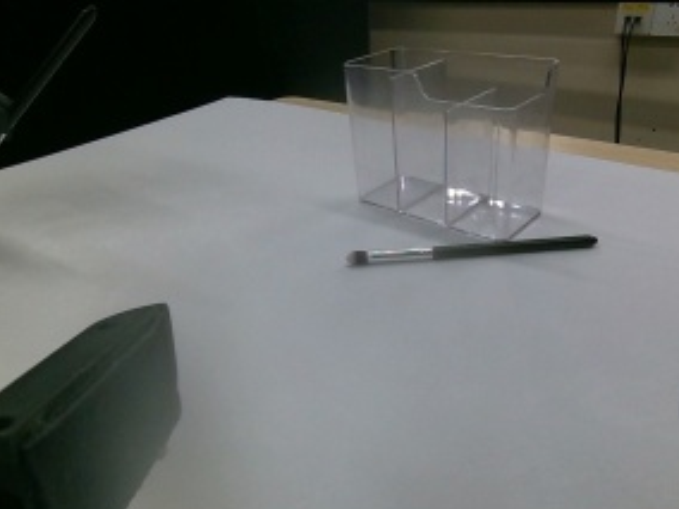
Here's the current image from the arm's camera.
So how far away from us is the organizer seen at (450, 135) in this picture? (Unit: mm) 313 millimetres
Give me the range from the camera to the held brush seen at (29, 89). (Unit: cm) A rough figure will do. 31 centimetres
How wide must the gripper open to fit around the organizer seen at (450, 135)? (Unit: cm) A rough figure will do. 13 centimetres
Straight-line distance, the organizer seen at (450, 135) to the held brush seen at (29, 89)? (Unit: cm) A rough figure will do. 26 centimetres
